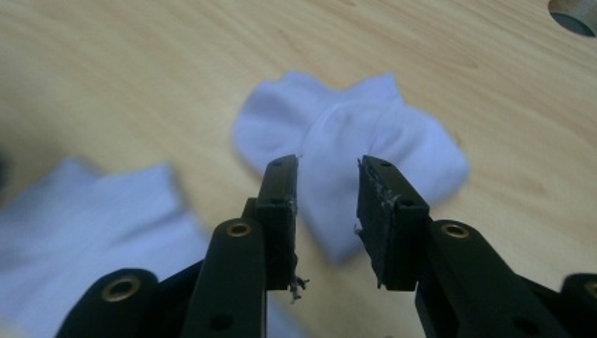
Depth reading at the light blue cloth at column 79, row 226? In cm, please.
14.5 cm.

